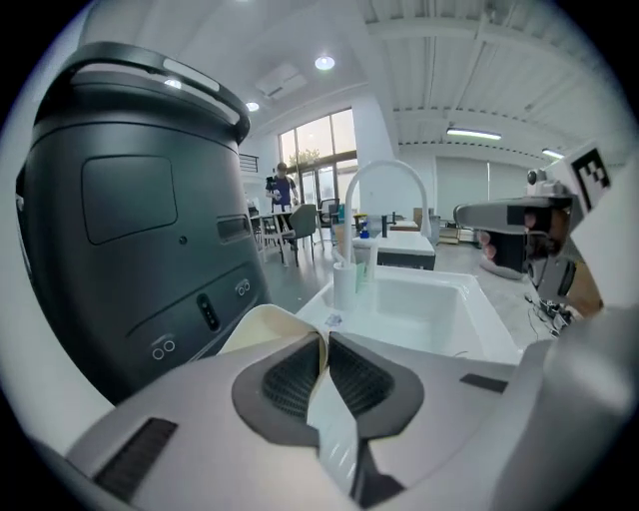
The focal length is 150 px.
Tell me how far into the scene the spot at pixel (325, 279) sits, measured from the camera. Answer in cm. Maybe 173.3 centimetres.
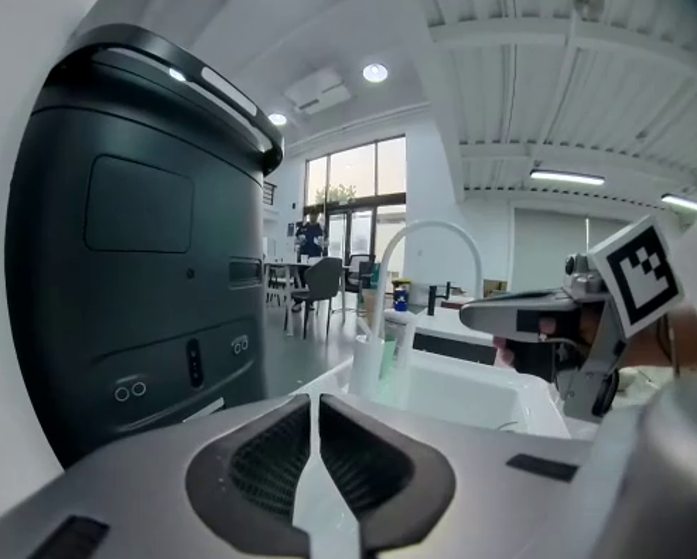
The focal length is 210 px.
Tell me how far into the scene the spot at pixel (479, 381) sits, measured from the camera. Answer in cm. Maybe 45.5 centimetres.
